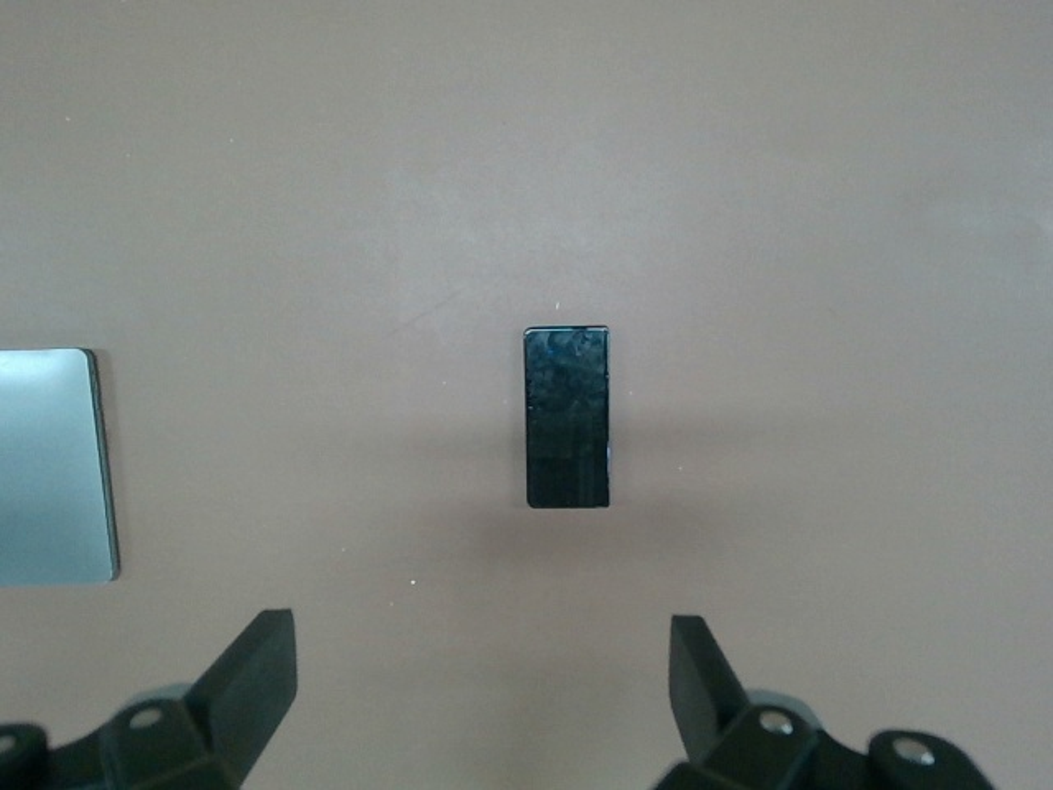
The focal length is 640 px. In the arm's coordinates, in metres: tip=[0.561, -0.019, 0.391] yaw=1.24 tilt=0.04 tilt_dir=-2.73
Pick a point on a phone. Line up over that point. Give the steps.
Phone: pixel (565, 357)
Where the gripper would land: (525, 427)
Offset right in the picture ≈ 0.035 m
Offset up in the picture ≈ 0.059 m
Picture right, in the arm's axes = (cos(yaw), sin(yaw)) = (cos(1.24), sin(1.24)) = (0.325, 0.946)
Picture up, in the arm's axes = (-sin(yaw), cos(yaw)) = (-0.946, 0.325)
Move = offset right * picture right + offset up * picture up = 0.035 * (0.325, 0.946) + 0.059 * (-0.946, 0.325) = (-0.044, 0.052) m
Target = tip + move = (0.561, -0.019) + (-0.044, 0.052) = (0.517, 0.033) m
Length of the move = sqrt((-0.044)^2 + 0.052^2) = 0.068 m
Lined up before the move (within 0.02 m)? 0.068 >= 0.02, so no
